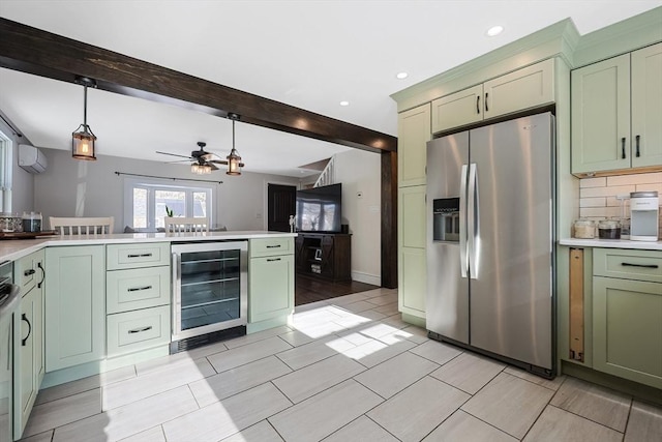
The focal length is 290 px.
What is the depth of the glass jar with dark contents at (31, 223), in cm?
214.1
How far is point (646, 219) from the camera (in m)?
1.884
